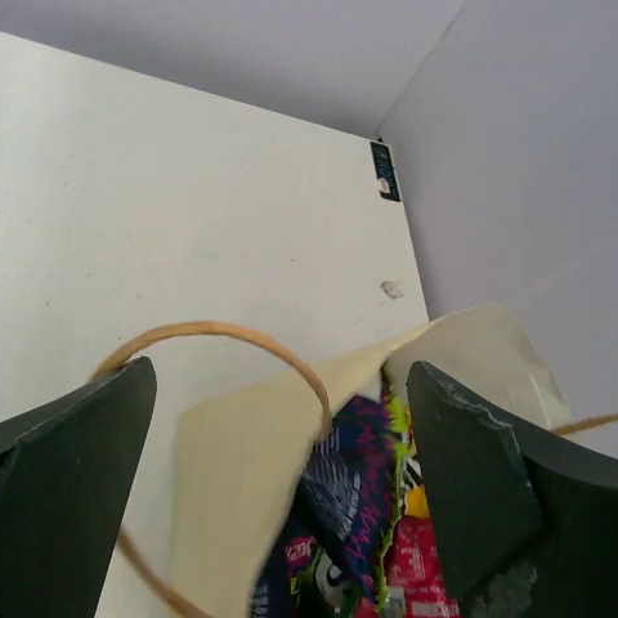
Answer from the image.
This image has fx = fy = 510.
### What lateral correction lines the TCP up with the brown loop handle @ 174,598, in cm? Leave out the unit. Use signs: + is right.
-8.9

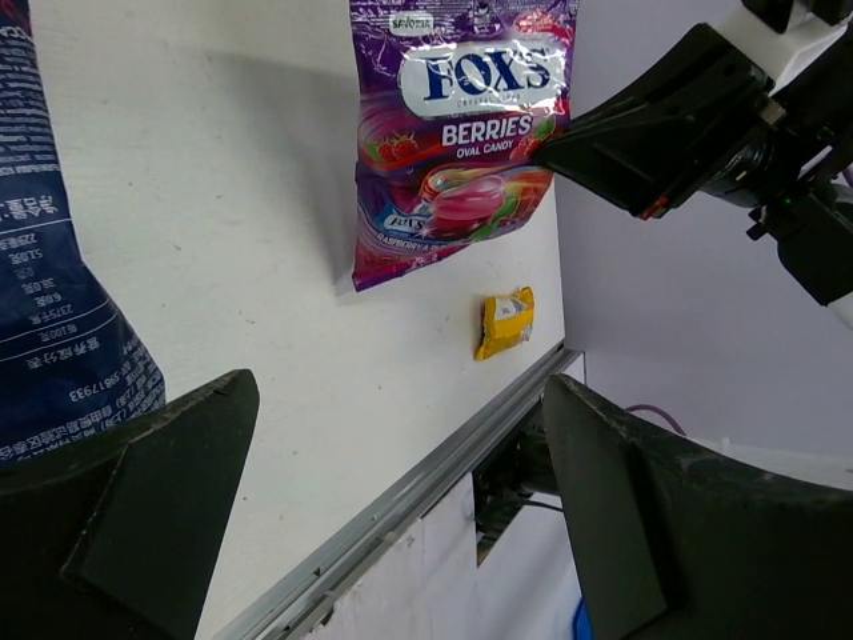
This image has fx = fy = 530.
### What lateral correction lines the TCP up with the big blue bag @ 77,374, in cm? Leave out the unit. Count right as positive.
-9.8

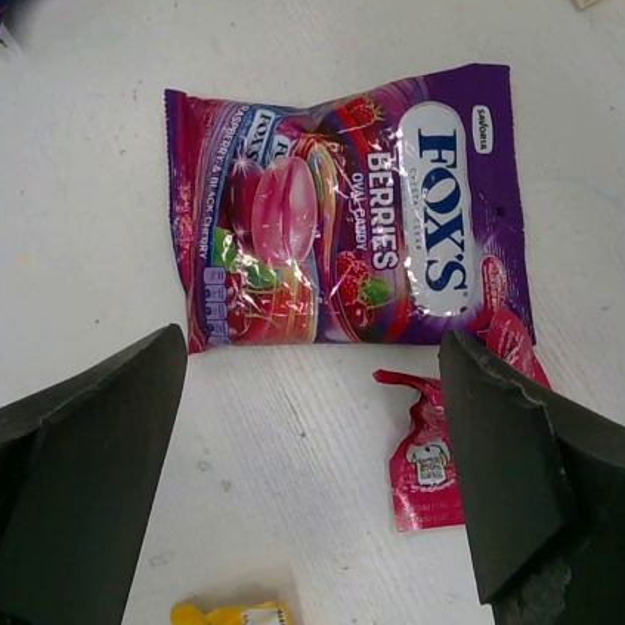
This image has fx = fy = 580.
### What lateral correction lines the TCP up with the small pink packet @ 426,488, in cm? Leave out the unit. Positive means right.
4.9

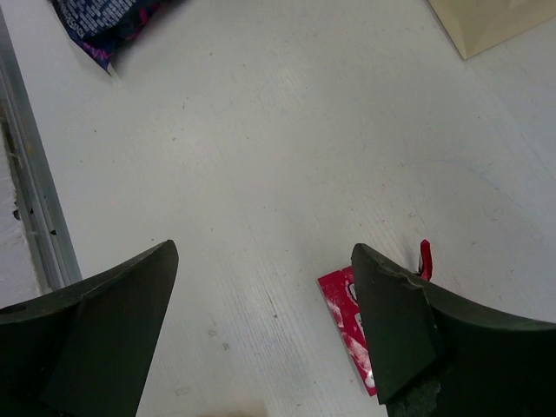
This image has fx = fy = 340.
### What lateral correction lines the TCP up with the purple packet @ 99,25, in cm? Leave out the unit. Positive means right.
-15.8

